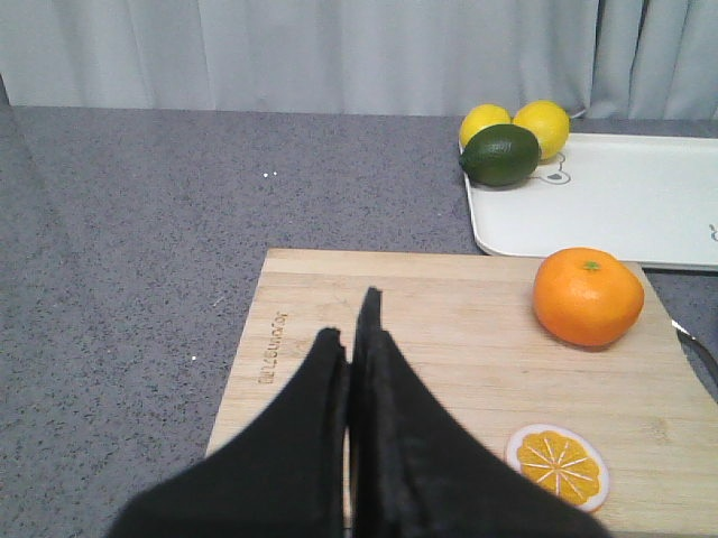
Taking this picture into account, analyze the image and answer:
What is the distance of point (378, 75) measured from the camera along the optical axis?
744 millimetres

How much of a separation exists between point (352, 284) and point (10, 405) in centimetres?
25.7

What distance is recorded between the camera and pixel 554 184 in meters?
0.617

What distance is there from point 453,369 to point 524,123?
35.8cm

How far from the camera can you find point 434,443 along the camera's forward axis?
7.5 cm

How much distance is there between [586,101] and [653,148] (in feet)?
0.375

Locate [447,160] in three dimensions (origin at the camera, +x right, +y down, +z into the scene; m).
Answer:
(0.106, -0.101, 0.668)

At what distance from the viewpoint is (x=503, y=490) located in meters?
0.063

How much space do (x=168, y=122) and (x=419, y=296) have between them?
0.479 meters

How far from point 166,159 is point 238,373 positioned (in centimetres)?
37.5

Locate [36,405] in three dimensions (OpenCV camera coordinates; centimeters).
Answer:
(-22.1, 11.0, 37.9)

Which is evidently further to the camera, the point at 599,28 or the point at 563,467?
the point at 599,28

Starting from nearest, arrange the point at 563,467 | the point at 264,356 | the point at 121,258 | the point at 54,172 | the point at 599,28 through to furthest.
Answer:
the point at 563,467 < the point at 264,356 < the point at 121,258 < the point at 54,172 < the point at 599,28

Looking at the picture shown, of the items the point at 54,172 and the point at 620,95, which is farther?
the point at 620,95

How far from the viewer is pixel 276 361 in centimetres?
38.9

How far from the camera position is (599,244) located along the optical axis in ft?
1.723

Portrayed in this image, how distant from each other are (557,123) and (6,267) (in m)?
0.577

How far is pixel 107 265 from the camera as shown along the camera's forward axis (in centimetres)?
50.2

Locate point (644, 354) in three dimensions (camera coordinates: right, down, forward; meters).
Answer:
(0.205, 0.080, 0.400)

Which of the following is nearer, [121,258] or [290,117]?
[121,258]

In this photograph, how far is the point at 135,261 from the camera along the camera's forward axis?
1.663 feet

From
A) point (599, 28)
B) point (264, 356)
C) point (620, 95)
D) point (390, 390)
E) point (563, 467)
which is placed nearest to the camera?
point (390, 390)

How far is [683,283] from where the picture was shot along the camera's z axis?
0.488m
